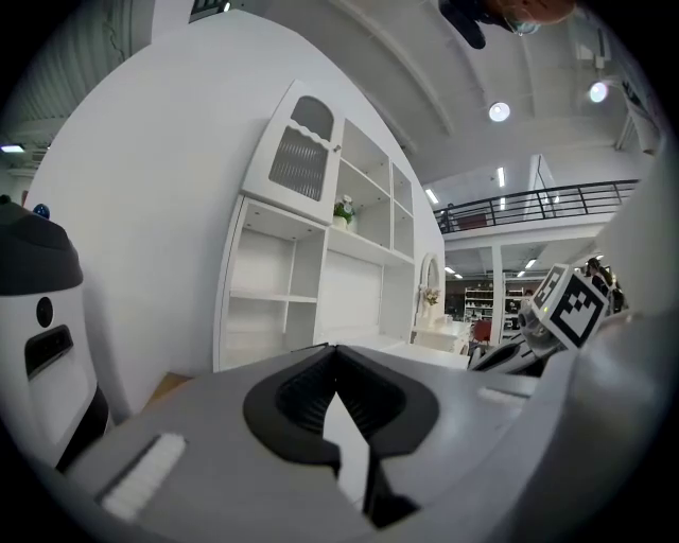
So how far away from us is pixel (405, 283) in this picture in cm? 99 centimeters
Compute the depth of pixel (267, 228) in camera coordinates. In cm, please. 55 centimeters
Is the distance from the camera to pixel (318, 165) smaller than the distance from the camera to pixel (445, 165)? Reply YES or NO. YES
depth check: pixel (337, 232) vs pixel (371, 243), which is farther pixel (371, 243)
